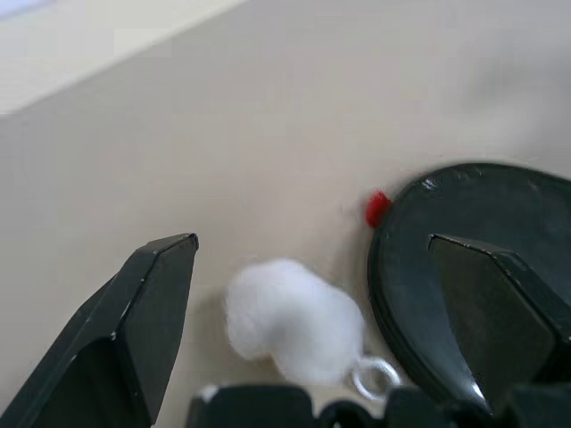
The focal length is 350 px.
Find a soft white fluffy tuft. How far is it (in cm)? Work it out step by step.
Location: (288, 316)
Edge pixels: (274, 361), (317, 275)
Size in pixels = √((317 − 274)² + (361 − 275)²) = 96 px
True size ≈ 4.7 cm
Depth = focal length × true size ÷ size in pixels = 350 × 4.7 ÷ 96 = 17.1 cm
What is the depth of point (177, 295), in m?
0.09
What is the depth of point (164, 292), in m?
0.08
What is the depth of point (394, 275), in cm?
19.3
